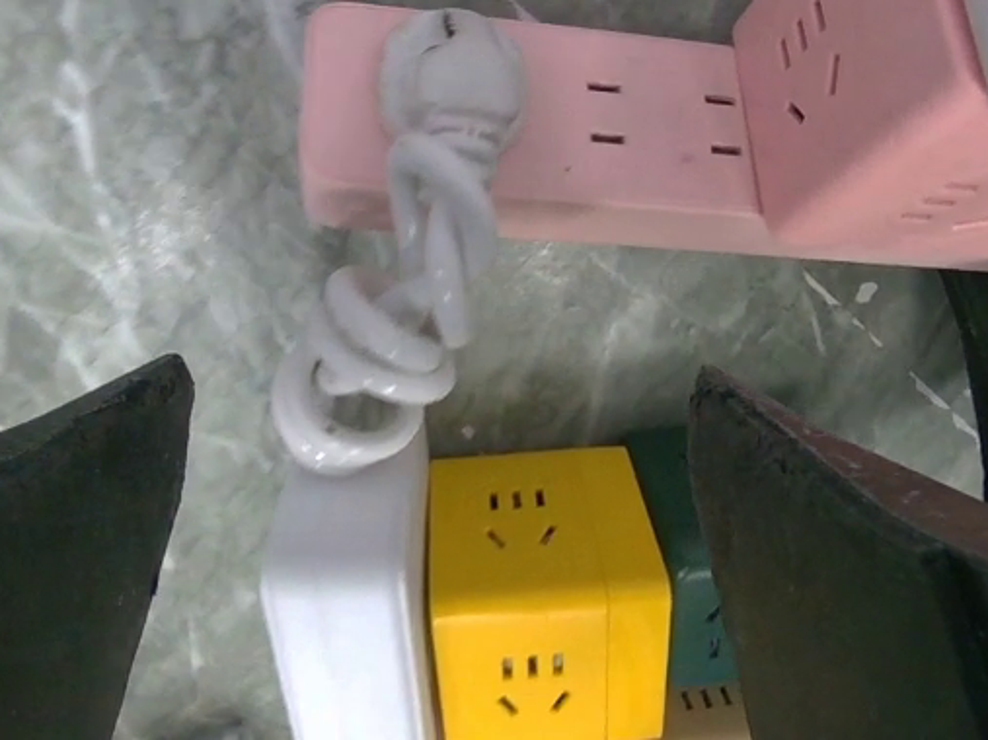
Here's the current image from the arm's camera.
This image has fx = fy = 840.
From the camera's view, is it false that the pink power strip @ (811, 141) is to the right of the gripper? no
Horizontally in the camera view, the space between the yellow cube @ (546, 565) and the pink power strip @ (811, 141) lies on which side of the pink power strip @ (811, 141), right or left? left
